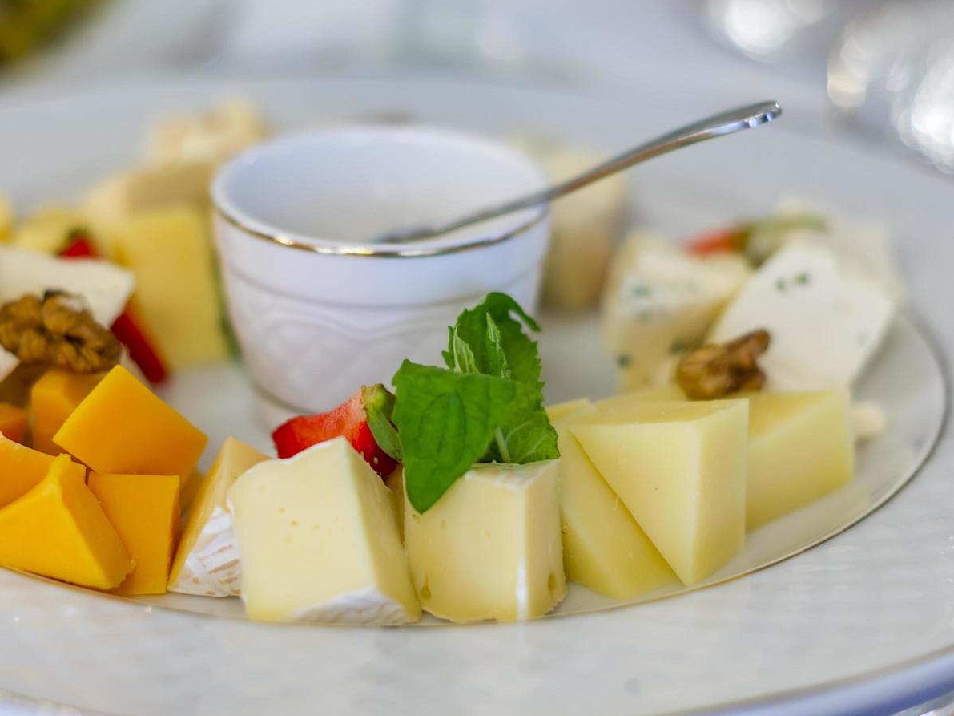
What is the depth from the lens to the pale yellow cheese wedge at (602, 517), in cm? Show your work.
Edges: (549, 407), (642, 597)
Physical size across the line of sight ~ 3.5 cm
Apparent size = sqrt((642 - 549)**2 + (597 - 407)**2) = 212 px
Focal length ~ 1900 px
Distance from the camera = focal length * physical size / apparent size = 1900 * 3.5 / 212 = 31.4 cm
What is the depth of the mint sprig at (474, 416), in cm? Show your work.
Edges: (491, 292), (526, 464)
Physical size across the line of sight ~ 2.8 cm
Apparent size = sqrt((526 - 491)**2 + (464 - 292)**2) = 176 px
Distance from the camera = focal length * physical size / apparent size = 1900 * 2.8 / 176 = 30.2 cm
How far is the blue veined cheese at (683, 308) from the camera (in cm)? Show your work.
Edges: (646, 231), (646, 387)
Physical size across the line of sight ~ 3.2 cm
Apparent size = 387 - 231 = 156 px
Distance from the camera = focal length * physical size / apparent size = 1900 * 3.2 / 156 = 39.0 cm
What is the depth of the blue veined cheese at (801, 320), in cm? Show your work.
Edges: (857, 269), (767, 387)
Physical size across the line of sight ~ 2.9 cm
Apparent size = sqrt((857 - 767)**2 + (387 - 269)**2) = 148 px
Distance from the camera = focal length * physical size / apparent size = 1900 * 2.9 / 148 = 37.2 cm
